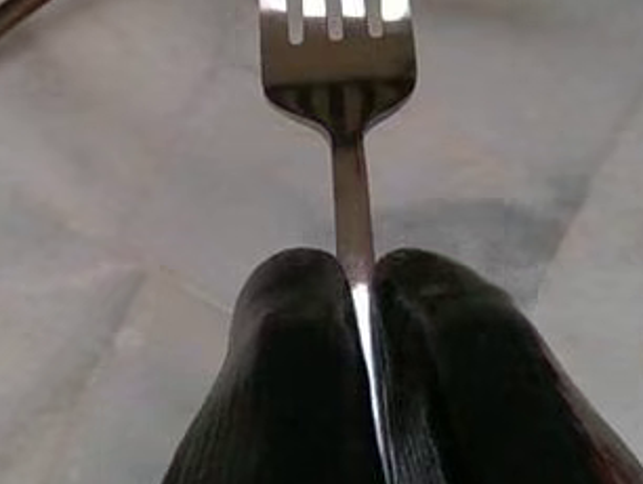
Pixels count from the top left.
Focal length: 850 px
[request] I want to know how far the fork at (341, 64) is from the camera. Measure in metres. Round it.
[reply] 0.12 m
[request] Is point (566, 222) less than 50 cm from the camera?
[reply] No
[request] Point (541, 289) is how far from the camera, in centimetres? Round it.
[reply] 70 cm
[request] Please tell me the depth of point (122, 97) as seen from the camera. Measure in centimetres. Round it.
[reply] 76 cm
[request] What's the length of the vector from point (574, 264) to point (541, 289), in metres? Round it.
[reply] 0.03 m
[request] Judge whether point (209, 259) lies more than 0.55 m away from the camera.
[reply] Yes
